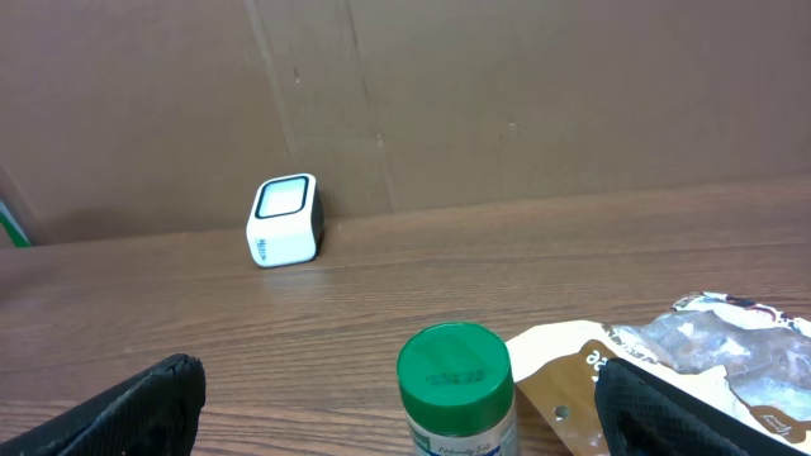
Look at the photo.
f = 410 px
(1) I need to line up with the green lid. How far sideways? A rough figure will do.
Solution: Right: 28 millimeters.
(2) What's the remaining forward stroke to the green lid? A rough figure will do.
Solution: 98 millimeters.
